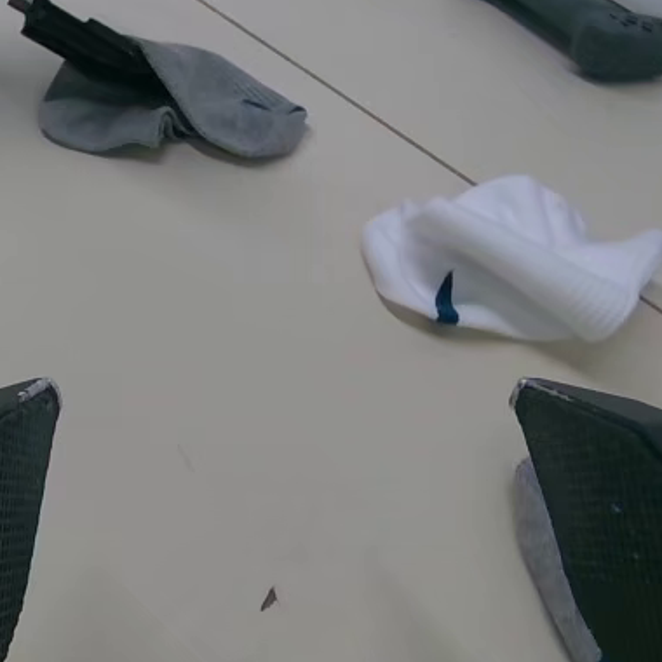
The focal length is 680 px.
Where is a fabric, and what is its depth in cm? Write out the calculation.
Location: (502, 258)
Edges: (366, 226), (648, 281)
Size in pixels = √((648 - 366)² + (281 - 226)²) = 287 px
Actual size ≈ 11.3 cm
Distance = focal length × actual size / size in pixels = 680 × 11.3 / 287 = 26.8 cm
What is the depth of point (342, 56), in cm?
45.1
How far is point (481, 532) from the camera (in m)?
0.200
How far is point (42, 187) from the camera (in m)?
0.302
